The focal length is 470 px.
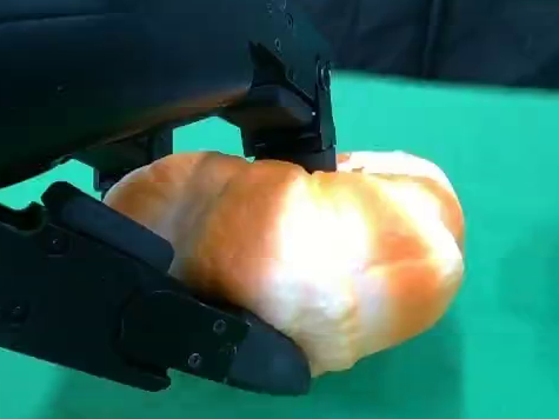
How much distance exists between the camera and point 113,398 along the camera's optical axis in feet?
0.560

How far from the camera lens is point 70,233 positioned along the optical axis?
79 millimetres

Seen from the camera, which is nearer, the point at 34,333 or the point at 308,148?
the point at 34,333

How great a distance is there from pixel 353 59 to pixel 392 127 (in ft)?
2.215

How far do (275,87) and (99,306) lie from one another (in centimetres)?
6.9

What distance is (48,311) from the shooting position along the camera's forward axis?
77 millimetres

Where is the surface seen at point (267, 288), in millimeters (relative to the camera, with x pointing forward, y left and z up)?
(110, 3, -19)

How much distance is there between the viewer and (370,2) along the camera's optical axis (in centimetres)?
92.6

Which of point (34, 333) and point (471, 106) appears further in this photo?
point (471, 106)

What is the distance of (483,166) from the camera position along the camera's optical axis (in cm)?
31.5

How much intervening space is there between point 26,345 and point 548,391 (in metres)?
0.177

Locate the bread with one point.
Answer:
[338, 244]

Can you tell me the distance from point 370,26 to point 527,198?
76.5 centimetres

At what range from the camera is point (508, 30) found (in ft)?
2.792

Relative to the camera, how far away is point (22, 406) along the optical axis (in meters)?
0.168

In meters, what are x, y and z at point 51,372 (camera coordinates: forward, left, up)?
(0.180, 0.092, -0.066)

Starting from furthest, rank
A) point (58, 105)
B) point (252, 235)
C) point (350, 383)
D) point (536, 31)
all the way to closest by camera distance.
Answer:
1. point (536, 31)
2. point (350, 383)
3. point (252, 235)
4. point (58, 105)

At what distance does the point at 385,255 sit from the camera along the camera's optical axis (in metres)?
0.122
